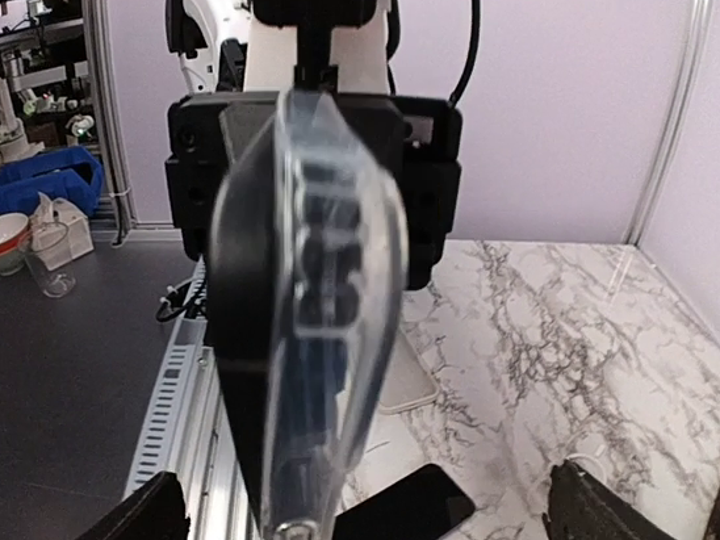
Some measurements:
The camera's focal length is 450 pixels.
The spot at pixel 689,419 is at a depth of 18 inches.
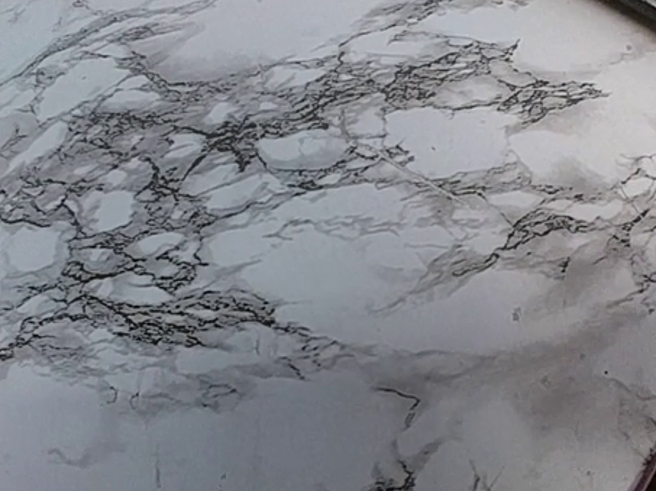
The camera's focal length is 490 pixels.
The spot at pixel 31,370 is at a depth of 7 inches.
